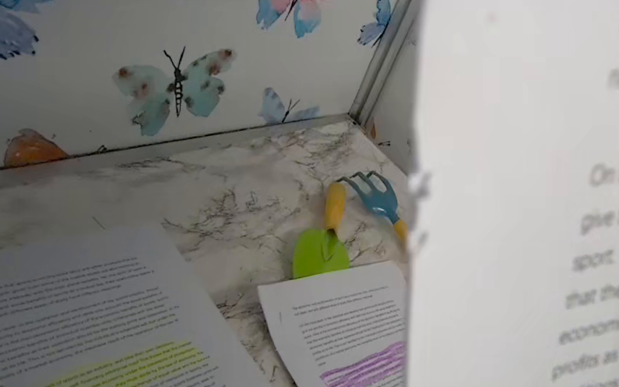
<question>Work out whether point (95, 184) or point (531, 54) is the more distant one. Return JSON.</question>
<answer>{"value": "point (95, 184)"}</answer>
<question>Let me know the depth of point (241, 56). Report lengths in inches. Return JSON.</question>
<answer>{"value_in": 27.6}</answer>
<question>What's the z-distance of point (10, 295) from the camera in inches? Return JSON.</question>
<answer>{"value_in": 18.1}</answer>
<question>Find the depth of point (166, 275). Report lengths in inches. Return JSON.</question>
<answer>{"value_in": 20.6}</answer>
<question>How far does point (346, 383) lie from the point of view of this shot in inches? Return JSON.</question>
<answer>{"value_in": 19.3}</answer>
<question>What distance is point (548, 120) from the camera at in inches? Return JSON.</question>
<answer>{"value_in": 2.3}</answer>
